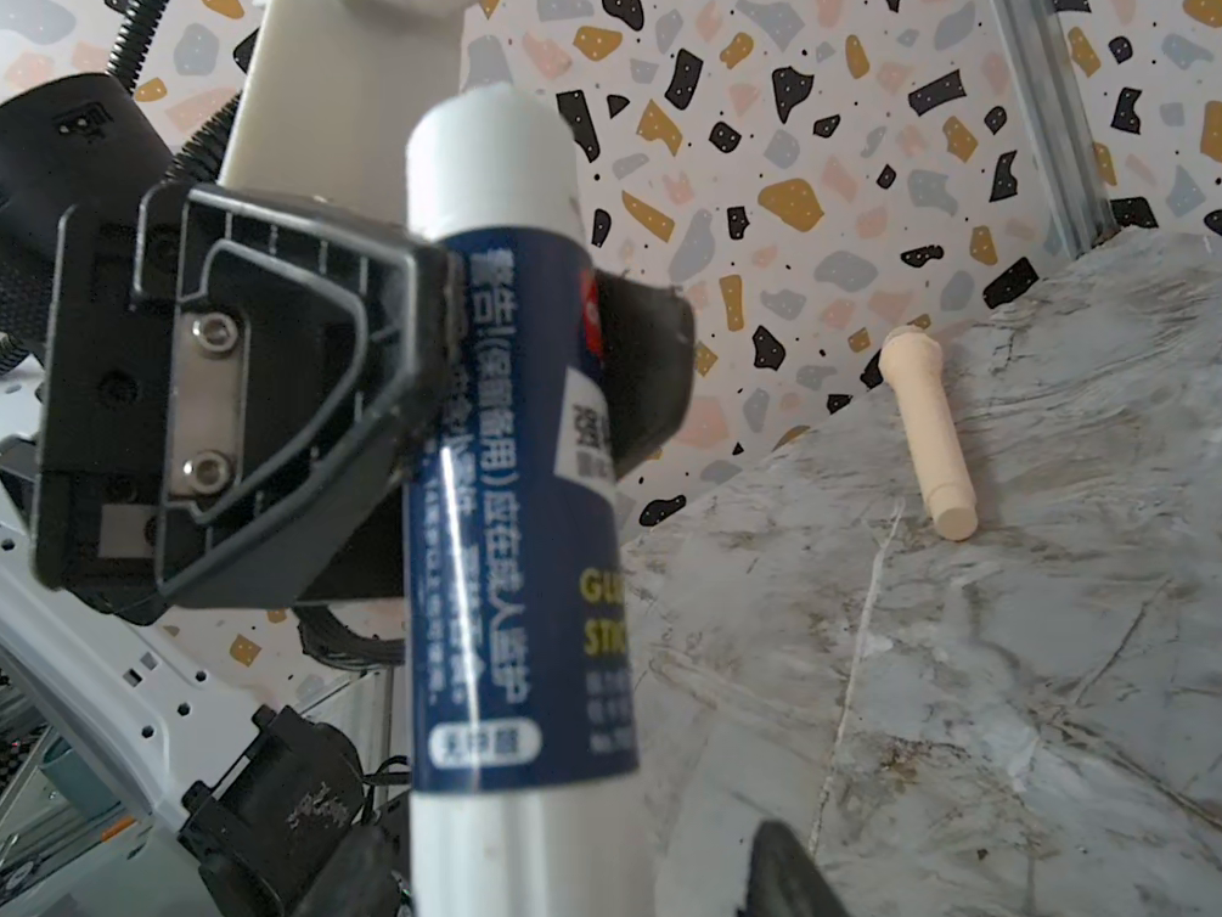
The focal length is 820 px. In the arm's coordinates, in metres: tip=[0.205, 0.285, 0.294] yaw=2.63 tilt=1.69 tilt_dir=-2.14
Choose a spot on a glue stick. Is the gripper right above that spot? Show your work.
Glue stick: pixel (525, 805)
Going straight down, the gripper lands at: (558, 868)
Offset right in the image ≈ 0.003 m
Offset up in the image ≈ -0.007 m (measured in the arm's xy plane; from this camera angle, the point appears above the landing spot)
Image right, in the arm's axes = (cos(yaw), sin(yaw)) = (cos(2.63), sin(2.63)) = (-0.872, 0.490)
Image up, in the arm's axes = (-sin(yaw), cos(yaw)) = (-0.490, -0.872)
Move = offset right × image right + offset up × image up = 0.003 × (-0.872, 0.490) + (-0.007) × (-0.490, -0.872) = (0.001, 0.008) m
Goal = tip + move = (0.205, 0.285) + (0.001, 0.008) = (0.206, 0.293) m
Length of the move = √(0.001² + 0.008²) = 0.008 m
Lined up (within 0.02 m)? 0.008 < 0.02, so yes
